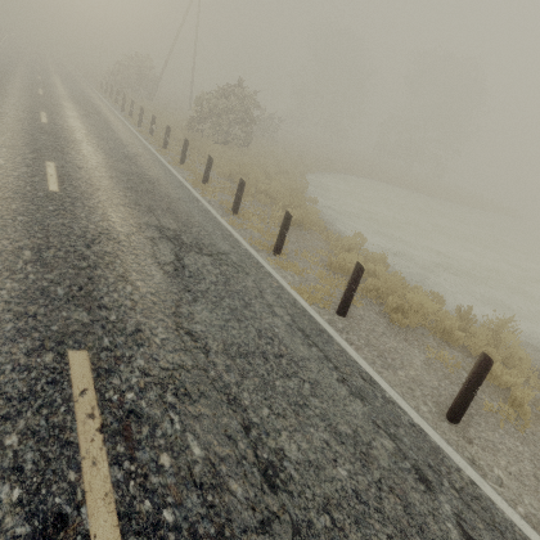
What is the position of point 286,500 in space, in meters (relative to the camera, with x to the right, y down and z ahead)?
(0.13, 1.83, 3.26)

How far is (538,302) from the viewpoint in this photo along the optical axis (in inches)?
548

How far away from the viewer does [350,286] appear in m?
7.13

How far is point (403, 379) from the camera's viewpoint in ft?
19.5

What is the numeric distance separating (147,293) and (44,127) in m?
10.4

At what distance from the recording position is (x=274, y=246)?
931 cm

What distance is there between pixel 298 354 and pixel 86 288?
283 cm

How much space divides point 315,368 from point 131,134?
1550cm

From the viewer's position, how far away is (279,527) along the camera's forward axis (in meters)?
3.04

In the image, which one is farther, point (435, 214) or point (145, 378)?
point (435, 214)

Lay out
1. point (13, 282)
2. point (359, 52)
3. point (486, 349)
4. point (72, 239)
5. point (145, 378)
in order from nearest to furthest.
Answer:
point (145, 378)
point (13, 282)
point (72, 239)
point (486, 349)
point (359, 52)

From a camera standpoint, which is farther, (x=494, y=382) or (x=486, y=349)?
(x=486, y=349)

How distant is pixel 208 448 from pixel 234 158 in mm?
17633

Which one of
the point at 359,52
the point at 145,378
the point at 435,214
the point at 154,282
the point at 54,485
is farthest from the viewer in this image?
the point at 359,52

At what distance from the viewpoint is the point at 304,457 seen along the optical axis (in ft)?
12.3

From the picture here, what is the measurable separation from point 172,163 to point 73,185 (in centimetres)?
639

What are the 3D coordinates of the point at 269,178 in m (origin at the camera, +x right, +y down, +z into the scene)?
(-0.02, -3.94, 17.58)

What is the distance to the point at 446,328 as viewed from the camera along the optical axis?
25.4 ft

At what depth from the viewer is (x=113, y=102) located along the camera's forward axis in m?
27.2

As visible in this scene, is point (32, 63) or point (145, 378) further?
point (32, 63)

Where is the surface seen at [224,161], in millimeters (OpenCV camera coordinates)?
(-2000, -4794, 18133)
